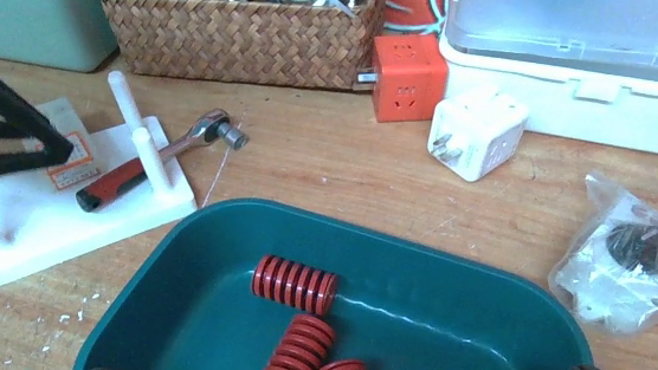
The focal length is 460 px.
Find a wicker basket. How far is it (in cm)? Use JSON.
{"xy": [202, 37], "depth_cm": 43.6}
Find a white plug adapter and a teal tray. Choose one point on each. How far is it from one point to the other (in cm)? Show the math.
White plug adapter: at (478, 123), depth ≈ 35.7 cm
Teal tray: at (468, 350), depth ≈ 29.5 cm
Gap across the image ≈ 16.3 cm
Depth gap = 35.7 - 29.5 = 6.2 cm
Straight-line distance = sqrt(gap across the image^2 + depth gap^2) = sqrt(16.3^2 + 6.2^2) = 17.4 cm
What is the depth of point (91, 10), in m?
0.450
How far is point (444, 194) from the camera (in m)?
0.388
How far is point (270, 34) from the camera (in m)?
0.423
